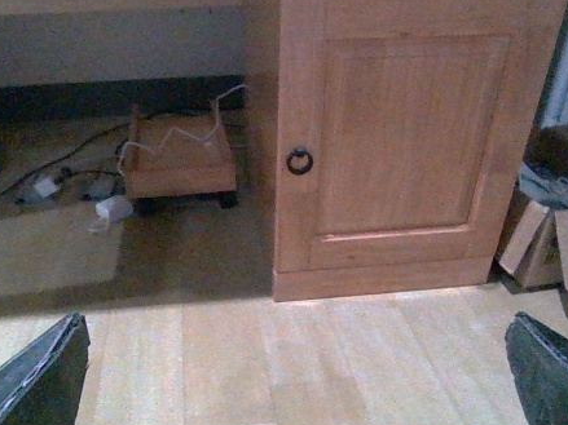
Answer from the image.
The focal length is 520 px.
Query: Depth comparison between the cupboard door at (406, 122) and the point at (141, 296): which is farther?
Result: The point at (141, 296), it's more distant.
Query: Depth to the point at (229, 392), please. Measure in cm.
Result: Looks like 76.1 centimetres.
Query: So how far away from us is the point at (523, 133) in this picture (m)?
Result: Around 0.851 metres.
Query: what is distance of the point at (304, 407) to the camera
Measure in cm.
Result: Somewhere near 74.0 centimetres.
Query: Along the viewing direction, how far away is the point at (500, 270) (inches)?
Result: Its depth is about 40.2 inches.
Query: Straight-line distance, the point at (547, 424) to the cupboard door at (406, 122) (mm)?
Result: My estimate is 750 millimetres.
